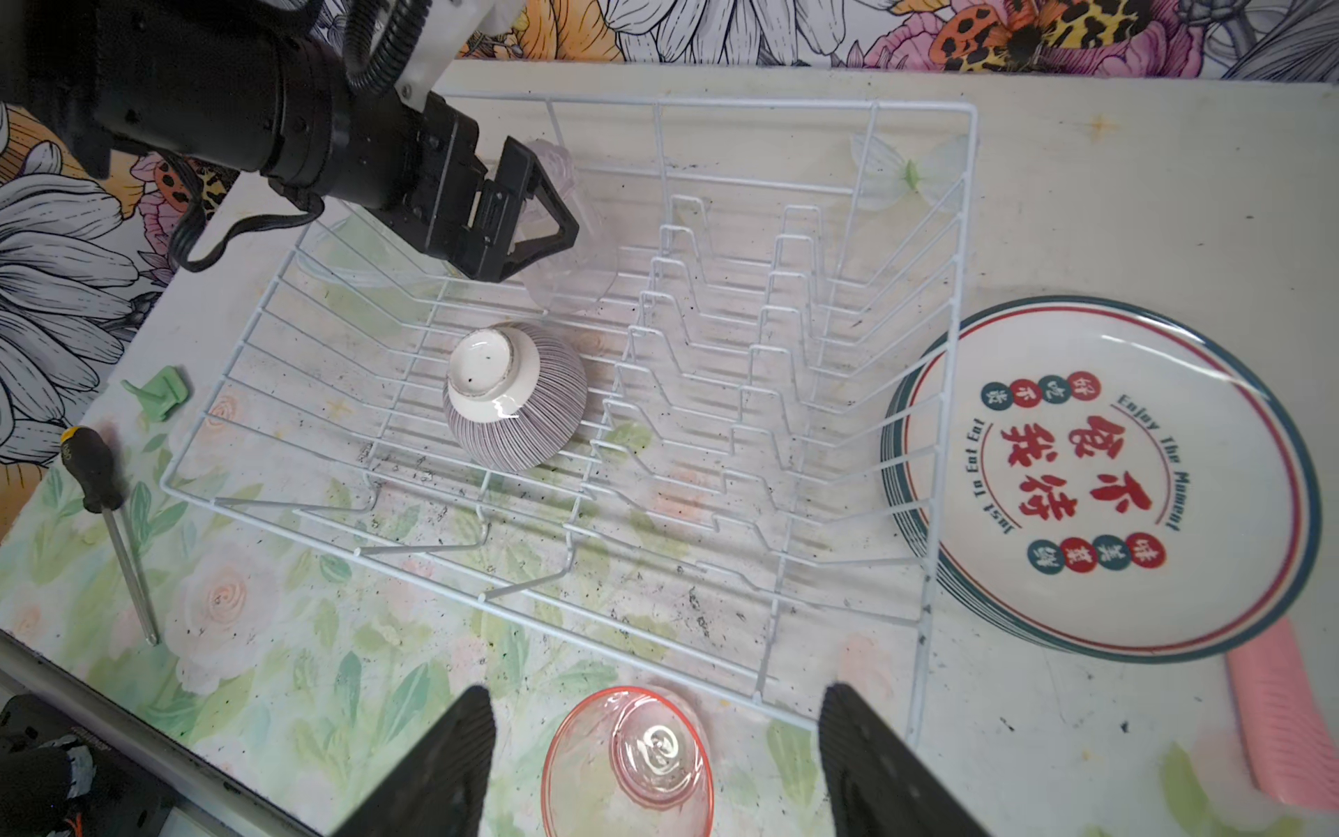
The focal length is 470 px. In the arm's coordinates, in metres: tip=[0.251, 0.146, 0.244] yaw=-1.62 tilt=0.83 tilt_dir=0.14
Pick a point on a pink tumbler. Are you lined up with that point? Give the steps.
Pink tumbler: pixel (630, 761)
Spot straight below the gripper: (722, 649)
Error right in the image ≈ -0.063 m
Error up in the image ≈ -0.061 m
Image right, in the arm's axes = (cos(yaw), sin(yaw)) = (cos(-1.62), sin(-1.62)) = (-0.049, -0.999)
Image up, in the arm's axes = (-sin(yaw), cos(yaw)) = (0.999, -0.049)
Move = error right * image right + error up * image up = -0.063 * (-0.049, -0.999) + (-0.061) * (0.999, -0.049) = (-0.058, 0.066) m
Goal = tip + move = (0.251, 0.146) + (-0.058, 0.066) = (0.193, 0.212) m
Distance to move = sqrt((-0.058)^2 + 0.066^2) = 0.088 m
Lined up (within 0.02 m)? 0.088 >= 0.02, so no
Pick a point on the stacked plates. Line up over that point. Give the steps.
Stacked plates: pixel (1100, 471)
Spot straight below the gripper: (722, 649)
Error right in the image ≈ 0.228 m
Error up in the image ≈ 0.093 m
Image right, in the arm's axes = (cos(yaw), sin(yaw)) = (cos(-1.62), sin(-1.62)) = (-0.049, -0.999)
Image up, in the arm's axes = (-sin(yaw), cos(yaw)) = (0.999, -0.049)
Move = error right * image right + error up * image up = 0.228 * (-0.049, -0.999) + 0.093 * (0.999, -0.049) = (0.082, -0.232) m
Goal = tip + move = (0.251, 0.146) + (0.082, -0.232) = (0.333, -0.086) m
Distance to move = sqrt(0.082^2 + (-0.232)^2) = 0.246 m
Already lined up (within 0.02 m)? 0.246 >= 0.02, so no
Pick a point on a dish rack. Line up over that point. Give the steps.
Dish rack: pixel (696, 405)
Spot straight below the gripper: (722, 649)
Error right in the image ≈ -0.012 m
Error up in the image ≈ 0.167 m
Image right, in the arm's axes = (cos(yaw), sin(yaw)) = (cos(-1.62), sin(-1.62)) = (-0.049, -0.999)
Image up, in the arm's axes = (-sin(yaw), cos(yaw)) = (0.999, -0.049)
Move = error right * image right + error up * image up = -0.012 * (-0.049, -0.999) + 0.167 * (0.999, -0.049) = (0.167, 0.004) m
Goal = tip + move = (0.251, 0.146) + (0.167, 0.004) = (0.418, 0.150) m
Distance to move = sqrt(0.167^2 + 0.004^2) = 0.167 m
Already lined up (within 0.02 m)? 0.167 >= 0.02, so no
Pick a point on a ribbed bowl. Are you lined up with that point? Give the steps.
Ribbed bowl: pixel (518, 405)
Spot straight below the gripper: (722, 649)
Error right in the image ≈ -0.126 m
Error up in the image ≈ 0.147 m
Image right, in the arm's axes = (cos(yaw), sin(yaw)) = (cos(-1.62), sin(-1.62)) = (-0.049, -0.999)
Image up, in the arm's axes = (-sin(yaw), cos(yaw)) = (0.999, -0.049)
Move = error right * image right + error up * image up = -0.126 * (-0.049, -0.999) + 0.147 * (0.999, -0.049) = (0.153, 0.119) m
Goal = tip + move = (0.251, 0.146) + (0.153, 0.119) = (0.404, 0.265) m
Distance to move = sqrt(0.153^2 + 0.119^2) = 0.194 m
Lined up (within 0.02 m)? 0.194 >= 0.02, so no
